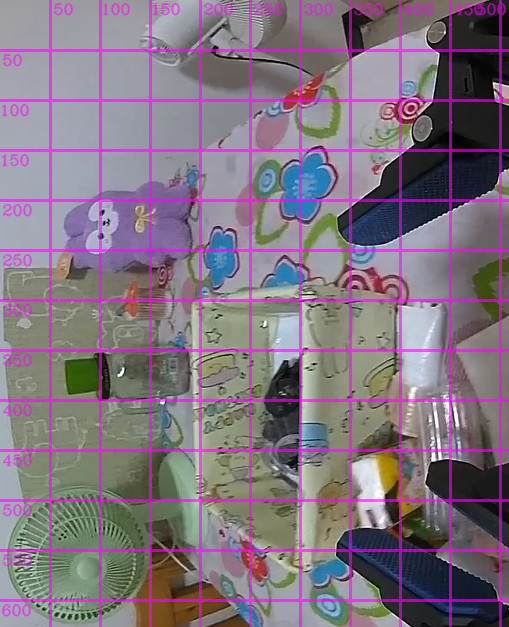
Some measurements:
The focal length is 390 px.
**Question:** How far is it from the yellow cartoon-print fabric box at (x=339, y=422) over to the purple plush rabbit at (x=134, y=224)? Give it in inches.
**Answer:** Straight line: 17.3 in.

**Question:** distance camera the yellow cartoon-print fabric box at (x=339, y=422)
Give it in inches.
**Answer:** It's roughly 9.4 in from the lens.

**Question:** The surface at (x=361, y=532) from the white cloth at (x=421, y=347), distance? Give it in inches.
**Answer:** My estimate is 6.8 in.

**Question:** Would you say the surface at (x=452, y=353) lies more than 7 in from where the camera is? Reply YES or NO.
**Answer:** YES

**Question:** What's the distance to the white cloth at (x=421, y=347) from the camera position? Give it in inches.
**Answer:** It's about 9.7 in away.

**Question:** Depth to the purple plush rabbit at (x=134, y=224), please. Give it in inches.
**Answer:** 21.6 in from the camera.

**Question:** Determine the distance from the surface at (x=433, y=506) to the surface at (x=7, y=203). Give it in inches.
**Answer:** Around 28.3 in, point to point.

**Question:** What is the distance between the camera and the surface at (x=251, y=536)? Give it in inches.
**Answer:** 10.6 in.

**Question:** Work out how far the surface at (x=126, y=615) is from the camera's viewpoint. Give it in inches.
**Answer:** About 24.0 in.

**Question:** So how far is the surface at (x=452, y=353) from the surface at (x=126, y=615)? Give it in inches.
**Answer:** That's roughly 32.9 in.

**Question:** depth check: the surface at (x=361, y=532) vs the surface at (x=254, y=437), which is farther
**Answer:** The surface at (x=254, y=437) sits farther back.

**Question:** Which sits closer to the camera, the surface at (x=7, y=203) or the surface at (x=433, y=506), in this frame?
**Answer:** The surface at (x=433, y=506).

